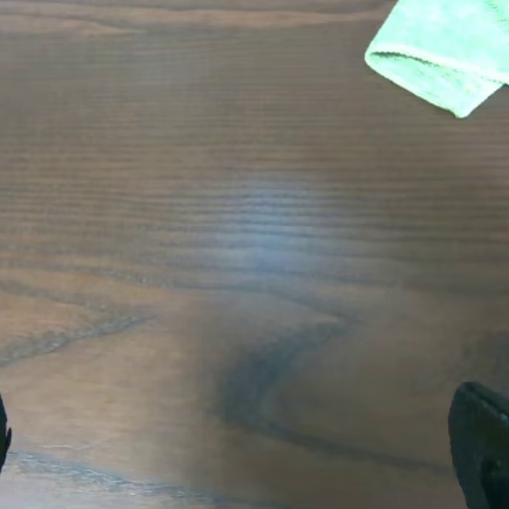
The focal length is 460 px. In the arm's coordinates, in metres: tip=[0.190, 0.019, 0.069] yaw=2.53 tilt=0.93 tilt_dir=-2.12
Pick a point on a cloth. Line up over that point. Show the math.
Cloth: at (455, 48)
Where the gripper would land: (240, 456)
Gap right in the picture ~ 0.117 m
Gap up in the picture ~ 0.197 m
Picture right, in the arm's axes = (cos(yaw), sin(yaw)) = (cos(2.53), sin(2.53)) = (-0.819, 0.574)
Picture up, in the arm's axes = (-sin(yaw), cos(yaw)) = (-0.574, -0.819)
Move = gap right * picture right + gap up * picture up = 0.117 * (-0.819, 0.574) + 0.197 * (-0.574, -0.819) = (-0.209, -0.094) m
Goal = tip + move = (0.190, 0.019) + (-0.209, -0.094) = (-0.019, -0.075) m
Length of the move = sqrt((-0.209)**2 + (-0.094)**2) = 0.229 m
Already lined up (within 0.02 m)? 0.229 >= 0.02, so no
